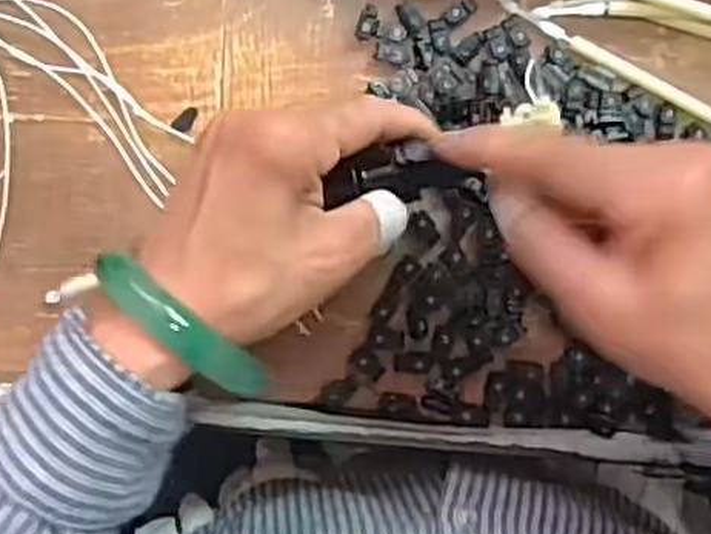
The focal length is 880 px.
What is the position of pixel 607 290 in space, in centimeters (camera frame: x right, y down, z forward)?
(7.9, 0.6, 28.0)

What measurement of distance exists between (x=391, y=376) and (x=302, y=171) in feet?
0.411

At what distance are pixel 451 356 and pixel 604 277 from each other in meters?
0.112

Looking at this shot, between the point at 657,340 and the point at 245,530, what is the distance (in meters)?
0.214

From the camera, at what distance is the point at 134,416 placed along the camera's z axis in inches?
10.97

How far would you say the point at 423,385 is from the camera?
380mm

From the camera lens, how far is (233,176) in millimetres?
288

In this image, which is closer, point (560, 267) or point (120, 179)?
point (560, 267)

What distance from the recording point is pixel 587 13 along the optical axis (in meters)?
0.364

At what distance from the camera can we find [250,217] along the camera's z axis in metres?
0.287

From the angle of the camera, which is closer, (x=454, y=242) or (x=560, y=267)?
(x=560, y=267)

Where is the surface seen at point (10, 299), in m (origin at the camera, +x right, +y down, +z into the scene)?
(-0.149, 0.013, 0.383)

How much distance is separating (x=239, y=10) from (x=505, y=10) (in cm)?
11.5

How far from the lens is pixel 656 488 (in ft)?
1.421

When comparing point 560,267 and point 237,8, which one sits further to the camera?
point 237,8

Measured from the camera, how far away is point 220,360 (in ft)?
0.948

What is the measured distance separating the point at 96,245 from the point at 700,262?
239 mm

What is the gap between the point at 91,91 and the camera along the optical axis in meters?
0.375

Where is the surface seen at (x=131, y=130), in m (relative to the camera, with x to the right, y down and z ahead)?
(-0.097, -0.059, 0.375)

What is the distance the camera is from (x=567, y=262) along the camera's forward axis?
285mm

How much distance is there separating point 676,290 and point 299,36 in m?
0.191
